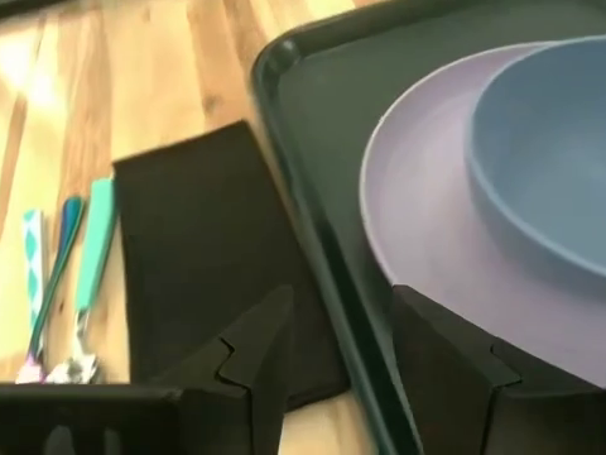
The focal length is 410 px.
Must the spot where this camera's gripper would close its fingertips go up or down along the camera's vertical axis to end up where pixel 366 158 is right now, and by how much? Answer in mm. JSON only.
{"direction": "up", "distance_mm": 64}

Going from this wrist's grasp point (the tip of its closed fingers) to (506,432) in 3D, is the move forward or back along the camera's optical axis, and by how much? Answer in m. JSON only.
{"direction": "back", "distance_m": 0.053}

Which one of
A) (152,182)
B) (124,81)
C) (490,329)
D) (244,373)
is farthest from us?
(124,81)

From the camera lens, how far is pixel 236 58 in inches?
16.36

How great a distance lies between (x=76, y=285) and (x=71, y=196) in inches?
3.53

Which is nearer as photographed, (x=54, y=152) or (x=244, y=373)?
(x=244, y=373)

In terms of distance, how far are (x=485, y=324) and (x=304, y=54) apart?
291 mm

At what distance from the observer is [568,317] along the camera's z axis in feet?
0.73

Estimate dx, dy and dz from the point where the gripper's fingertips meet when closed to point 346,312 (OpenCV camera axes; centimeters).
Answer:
(1.6, 3.2, 14.2)

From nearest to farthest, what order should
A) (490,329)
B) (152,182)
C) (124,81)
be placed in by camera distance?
(490,329) → (152,182) → (124,81)

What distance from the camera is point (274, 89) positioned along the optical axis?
371 mm

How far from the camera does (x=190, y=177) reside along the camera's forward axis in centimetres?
33.0

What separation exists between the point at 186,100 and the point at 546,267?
0.33 meters

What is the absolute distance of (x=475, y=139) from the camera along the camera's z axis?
0.21 metres

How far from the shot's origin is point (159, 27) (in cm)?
47.4

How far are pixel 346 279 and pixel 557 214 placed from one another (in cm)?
13.7

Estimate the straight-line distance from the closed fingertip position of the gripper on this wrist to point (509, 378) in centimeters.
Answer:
5.3

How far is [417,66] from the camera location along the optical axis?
365 mm

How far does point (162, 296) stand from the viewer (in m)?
0.27

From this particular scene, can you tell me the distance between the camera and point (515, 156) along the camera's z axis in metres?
0.25

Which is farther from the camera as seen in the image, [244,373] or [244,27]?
[244,27]

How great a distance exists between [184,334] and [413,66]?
293mm

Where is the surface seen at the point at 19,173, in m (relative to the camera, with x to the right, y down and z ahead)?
(-0.256, -0.048, 0.368)

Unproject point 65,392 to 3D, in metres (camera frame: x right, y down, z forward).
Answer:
(-0.021, 0.014, 0.035)

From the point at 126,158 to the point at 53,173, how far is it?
0.07 metres

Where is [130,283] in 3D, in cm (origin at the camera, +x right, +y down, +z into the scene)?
(-11.9, 3.9, 28.3)

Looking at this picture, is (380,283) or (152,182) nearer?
(380,283)
